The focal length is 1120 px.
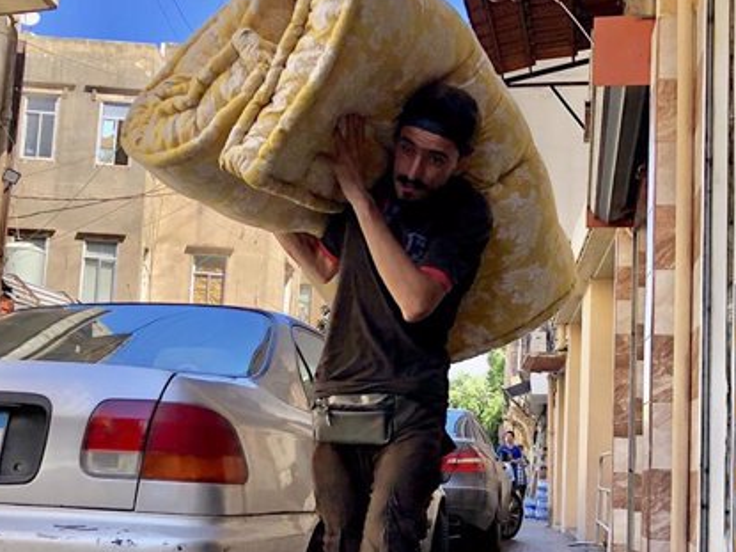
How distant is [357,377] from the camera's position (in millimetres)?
2746

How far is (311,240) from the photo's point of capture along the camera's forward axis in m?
3.23

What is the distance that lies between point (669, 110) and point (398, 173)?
2.85 metres

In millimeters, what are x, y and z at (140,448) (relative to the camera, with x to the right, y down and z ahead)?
(-634, 480, 3126)

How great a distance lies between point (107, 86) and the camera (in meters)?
27.1

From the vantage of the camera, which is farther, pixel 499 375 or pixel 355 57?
pixel 499 375

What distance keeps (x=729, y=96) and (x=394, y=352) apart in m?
1.11

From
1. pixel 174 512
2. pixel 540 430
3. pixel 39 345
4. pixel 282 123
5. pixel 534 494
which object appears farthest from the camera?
pixel 540 430

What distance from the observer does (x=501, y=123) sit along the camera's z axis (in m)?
2.98

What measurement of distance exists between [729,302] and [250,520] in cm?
149

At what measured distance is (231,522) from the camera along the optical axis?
3184 mm

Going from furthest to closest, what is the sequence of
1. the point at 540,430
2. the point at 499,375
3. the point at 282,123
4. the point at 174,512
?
the point at 499,375, the point at 540,430, the point at 174,512, the point at 282,123

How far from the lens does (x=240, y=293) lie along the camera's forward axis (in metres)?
28.0

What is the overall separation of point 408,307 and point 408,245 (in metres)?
0.21

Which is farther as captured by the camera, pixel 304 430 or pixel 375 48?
pixel 304 430

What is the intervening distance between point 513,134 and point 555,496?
15.6 meters

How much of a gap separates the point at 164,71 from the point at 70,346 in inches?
44.8

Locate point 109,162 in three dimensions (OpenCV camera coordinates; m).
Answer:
(-6.39, -2.80, 27.43)

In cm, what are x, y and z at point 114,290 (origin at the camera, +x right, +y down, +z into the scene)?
(-626, 35, 2752)

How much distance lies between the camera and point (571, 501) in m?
15.5

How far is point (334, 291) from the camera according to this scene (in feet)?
9.90

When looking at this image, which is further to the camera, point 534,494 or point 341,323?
point 534,494

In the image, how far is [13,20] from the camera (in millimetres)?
18416
